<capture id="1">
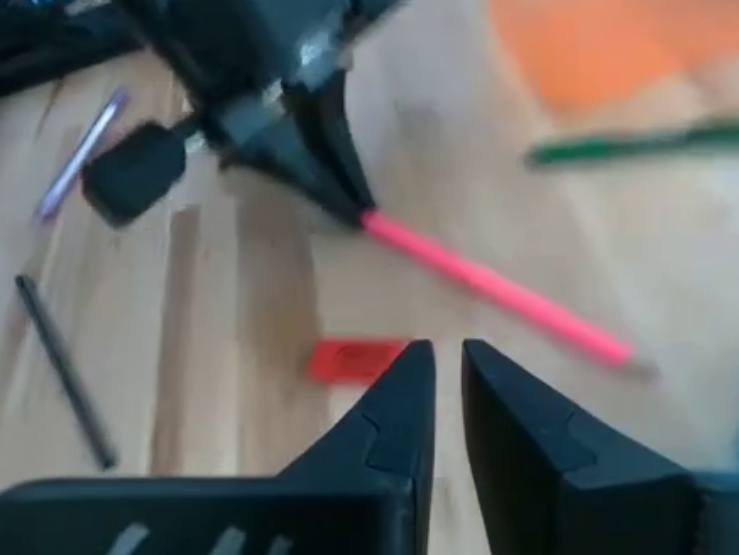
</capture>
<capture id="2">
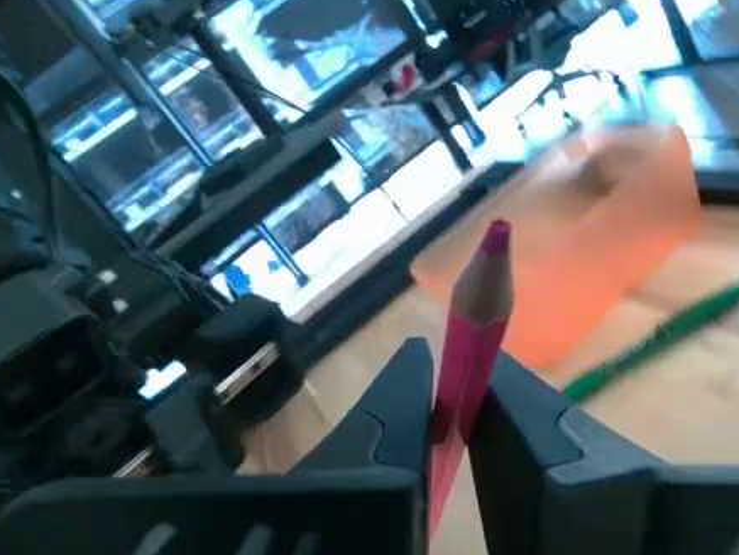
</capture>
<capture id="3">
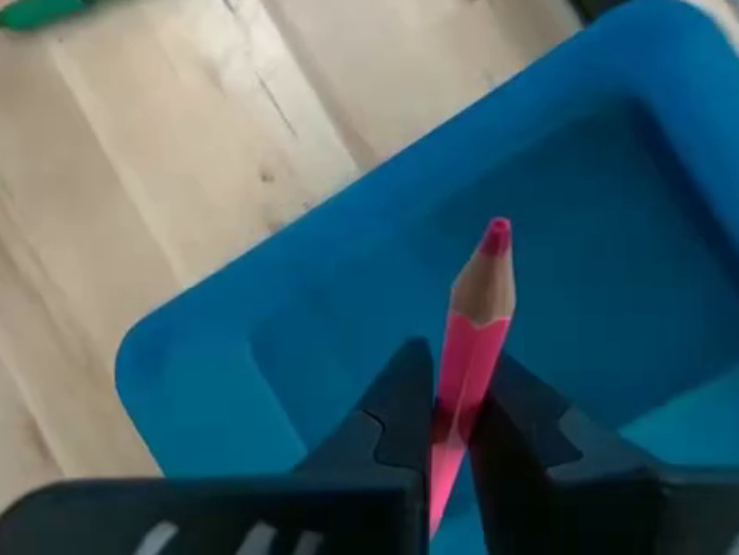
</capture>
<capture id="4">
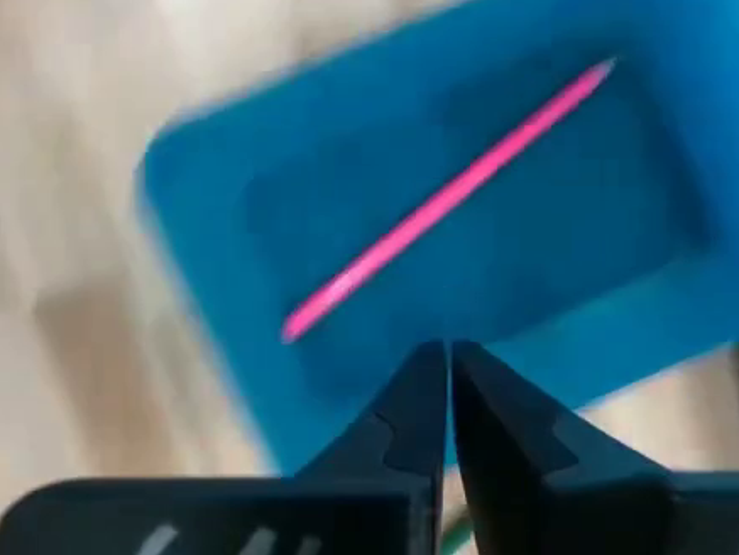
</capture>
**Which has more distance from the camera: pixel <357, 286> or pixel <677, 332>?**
pixel <357, 286>

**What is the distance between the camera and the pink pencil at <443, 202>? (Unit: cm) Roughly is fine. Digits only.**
22

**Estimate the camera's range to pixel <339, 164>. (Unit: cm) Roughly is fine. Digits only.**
22

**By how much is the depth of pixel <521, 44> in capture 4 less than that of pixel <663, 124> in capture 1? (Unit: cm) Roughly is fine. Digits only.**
7

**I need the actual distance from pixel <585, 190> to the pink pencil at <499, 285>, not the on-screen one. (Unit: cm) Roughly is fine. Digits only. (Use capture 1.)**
7

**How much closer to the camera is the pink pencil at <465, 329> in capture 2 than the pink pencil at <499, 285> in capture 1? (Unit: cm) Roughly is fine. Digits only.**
18

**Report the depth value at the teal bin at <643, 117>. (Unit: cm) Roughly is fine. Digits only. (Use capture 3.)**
17

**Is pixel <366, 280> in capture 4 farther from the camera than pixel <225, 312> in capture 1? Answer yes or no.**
No

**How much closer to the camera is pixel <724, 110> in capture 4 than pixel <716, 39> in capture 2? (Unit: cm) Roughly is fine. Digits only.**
273

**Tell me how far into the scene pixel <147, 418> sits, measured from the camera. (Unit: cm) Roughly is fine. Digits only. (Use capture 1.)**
26

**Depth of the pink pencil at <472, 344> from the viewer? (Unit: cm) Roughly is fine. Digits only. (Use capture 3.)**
7

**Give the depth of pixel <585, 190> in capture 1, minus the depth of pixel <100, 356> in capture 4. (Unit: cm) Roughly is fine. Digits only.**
4

